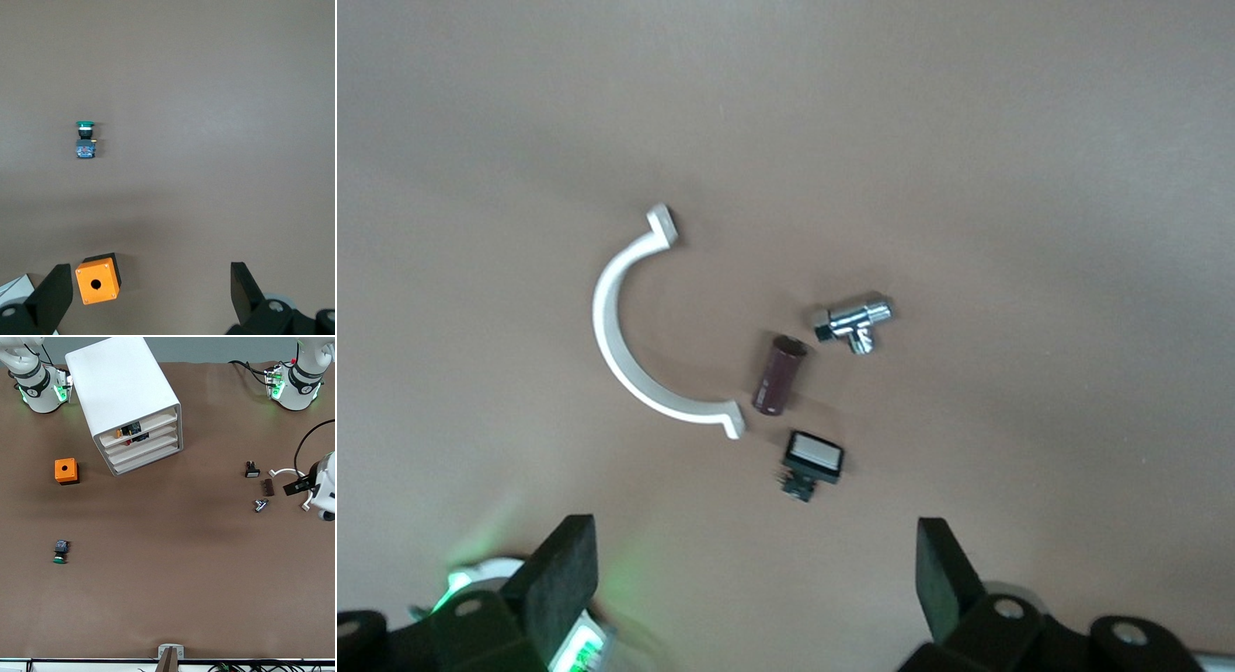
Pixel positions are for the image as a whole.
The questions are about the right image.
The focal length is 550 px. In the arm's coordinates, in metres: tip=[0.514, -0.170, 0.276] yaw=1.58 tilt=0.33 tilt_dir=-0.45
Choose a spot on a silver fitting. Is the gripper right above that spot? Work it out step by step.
Silver fitting: pixel (855, 322)
Going straight down, the gripper lands at: (831, 286)
Gap right in the picture ≈ 0.021 m
Gap up in the picture ≈ -0.022 m
Picture right, in the arm's axes = (cos(yaw), sin(yaw)) = (cos(1.58), sin(1.58)) = (-0.009, 1.000)
Picture up, in the arm's axes = (-sin(yaw), cos(yaw)) = (-1.000, -0.009)
Move = gap right × picture right + gap up × picture up = 0.021 × (-0.009, 1.000) + (-0.022) × (-1.000, -0.009) = (0.022, 0.021) m
Goal = tip + move = (0.514, -0.170) + (0.022, 0.021) = (0.536, -0.149) m
Distance to move = √(0.022² + 0.021²) = 0.030 m
Lined up (within 0.02 m)? 0.030 ≥ 0.02, so no
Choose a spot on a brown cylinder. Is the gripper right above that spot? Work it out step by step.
Brown cylinder: pixel (782, 375)
Going straight down, the gripper lands at: (831, 286)
Gap right in the picture ≈ -0.036 m
Gap up in the picture ≈ -0.067 m
Picture right, in the arm's axes = (cos(yaw), sin(yaw)) = (cos(1.58), sin(1.58)) = (-0.009, 1.000)
Picture up, in the arm's axes = (-sin(yaw), cos(yaw)) = (-1.000, -0.009)
Move = gap right × picture right + gap up × picture up = -0.036 × (-0.009, 1.000) + (-0.067) × (-1.000, -0.009) = (0.067, -0.035) m
Goal = tip + move = (0.514, -0.170) + (0.067, -0.035) = (0.581, -0.205) m
Distance to move = √(0.067² + (-0.035)²) = 0.076 m
Lined up (within 0.02 m)? 0.076 ≥ 0.02, so no
